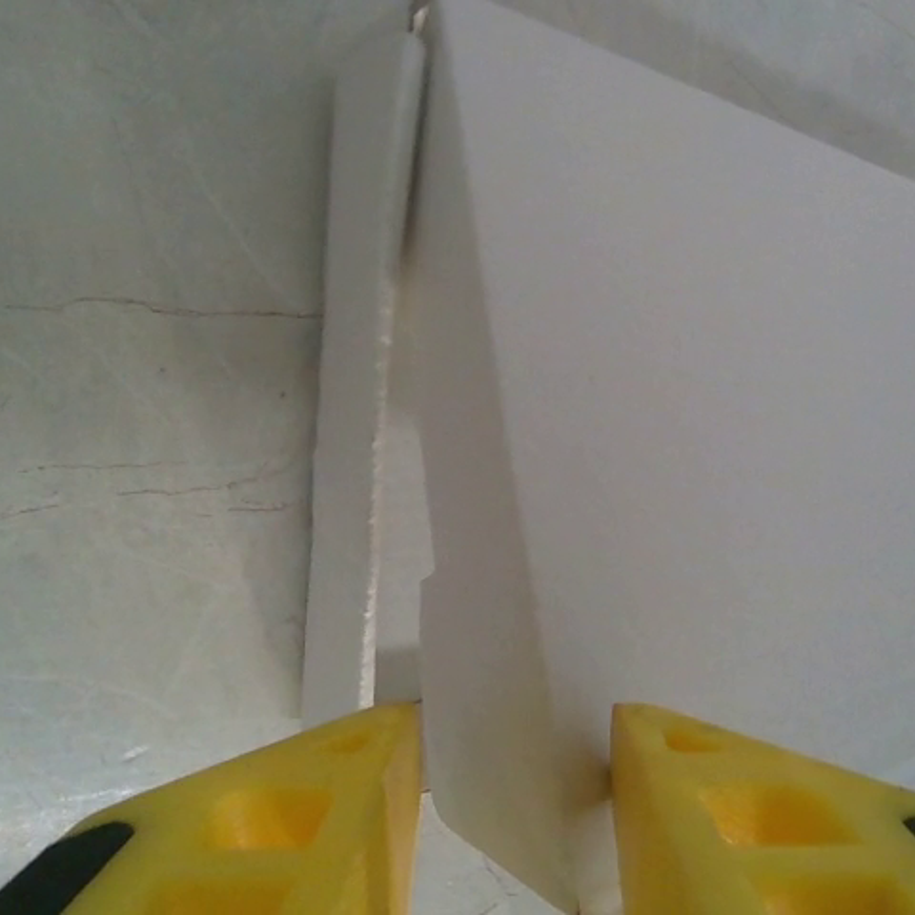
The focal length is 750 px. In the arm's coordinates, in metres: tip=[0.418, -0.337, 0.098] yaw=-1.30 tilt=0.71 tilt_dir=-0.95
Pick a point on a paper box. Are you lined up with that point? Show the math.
Paper box: at (729, 477)
Where the gripper would land, going straight down: (282, 577)
Offset right in the image ≈ 0.056 m
Offset up in the image ≈ 0.023 m
Image right, in the arm's axes = (cos(yaw), sin(yaw)) = (cos(-1.30), sin(-1.30)) = (0.267, -0.964)
Image up, in the arm's axes = (-sin(yaw), cos(yaw)) = (0.964, 0.267)
Move = offset right · image right + offset up · image up = 0.056 · (0.267, -0.964) + 0.023 · (0.964, 0.267) = (0.037, -0.048) m
Target = tip + move = (0.418, -0.337) + (0.037, -0.048) = (0.455, -0.385) m
Distance to move = √(0.037² + (-0.048)²) = 0.061 m
Lined up (within 0.02 m)? 0.061 ≥ 0.02, so no
